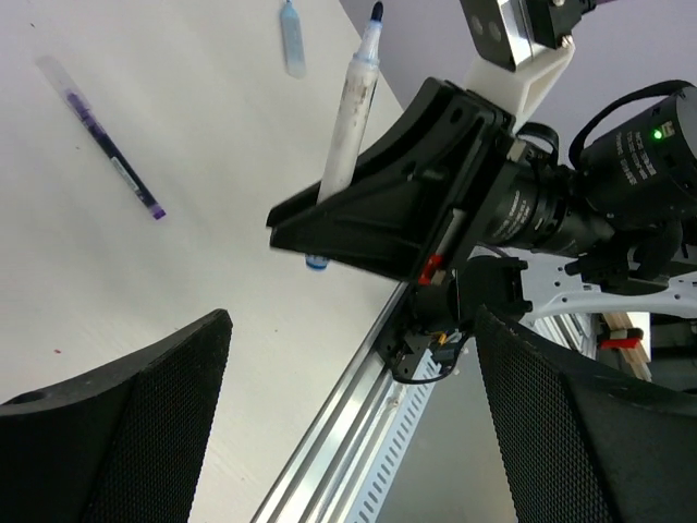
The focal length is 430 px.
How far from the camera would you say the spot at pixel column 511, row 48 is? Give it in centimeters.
19.5

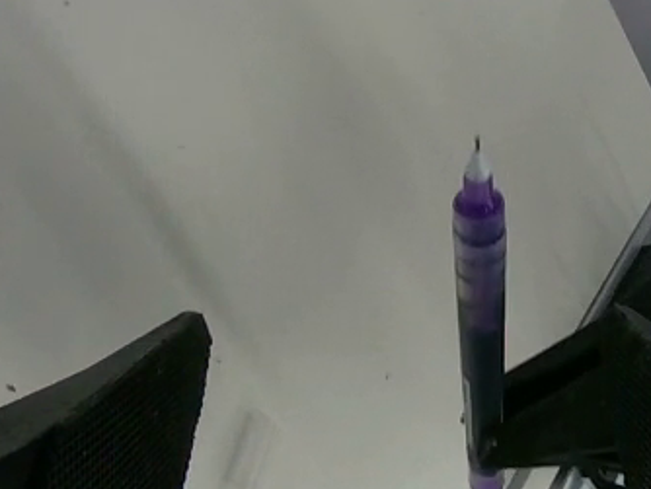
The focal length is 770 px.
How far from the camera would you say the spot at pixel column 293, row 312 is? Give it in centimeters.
35.9

